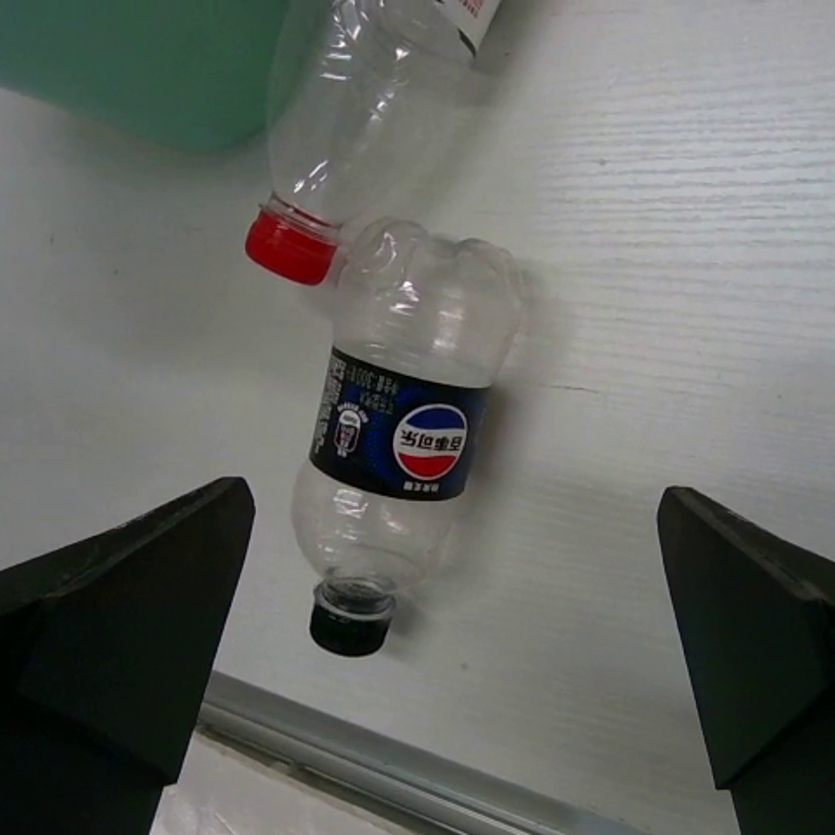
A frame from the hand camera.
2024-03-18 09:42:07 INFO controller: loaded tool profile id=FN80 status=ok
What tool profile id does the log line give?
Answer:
FN80
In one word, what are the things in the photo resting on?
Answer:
Table
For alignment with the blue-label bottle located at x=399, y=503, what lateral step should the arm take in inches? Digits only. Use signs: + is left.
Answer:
0.8
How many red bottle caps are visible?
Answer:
There is one red bottle cap.
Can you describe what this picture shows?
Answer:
Clear plastic drink bottles lie on a pale surface beside a green object, with dark gripper fingers at the left and right edges.
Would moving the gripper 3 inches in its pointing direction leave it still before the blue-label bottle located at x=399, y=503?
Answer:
no
